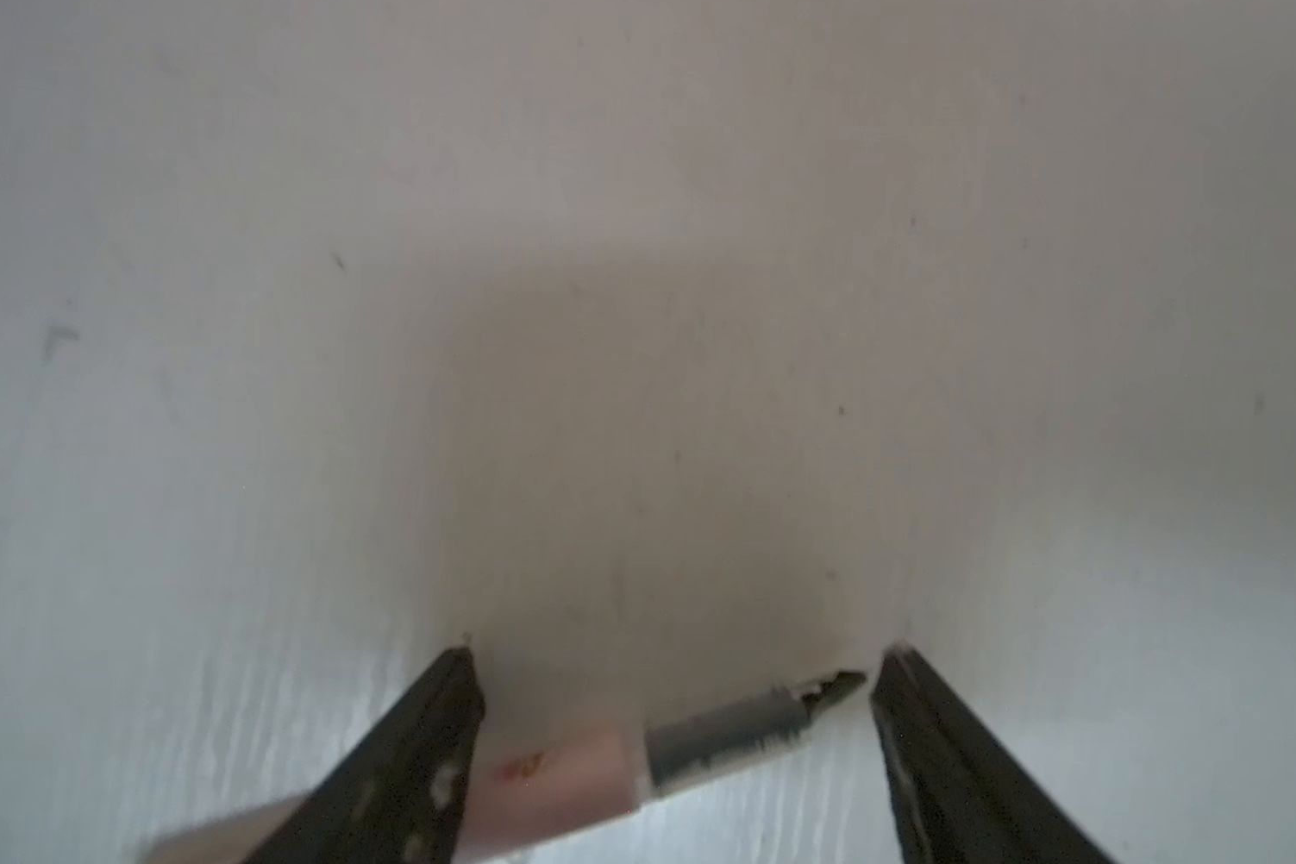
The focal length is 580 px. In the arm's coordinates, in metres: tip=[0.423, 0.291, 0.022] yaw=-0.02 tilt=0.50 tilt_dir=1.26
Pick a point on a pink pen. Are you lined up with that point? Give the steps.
Pink pen: pixel (582, 782)
Spot straight below the gripper: (667, 655)
Error right in the image: about -0.016 m
Error up in the image: about -0.018 m
Image right, in the arm's axes = (cos(yaw), sin(yaw)) = (cos(-0.02), sin(-0.02)) = (1.000, -0.020)
Image up, in the arm's axes = (-sin(yaw), cos(yaw)) = (0.020, 1.000)
Move = error right * image right + error up * image up = -0.016 * (1.000, -0.020) + (-0.018) * (0.020, 1.000) = (-0.016, -0.018) m
Target = tip + move = (0.423, 0.291) + (-0.016, -0.018) = (0.407, 0.273) m
Distance to move = sqrt((-0.016)^2 + (-0.018)^2) = 0.024 m
Lined up (within 0.02 m)? 0.024 >= 0.02, so no
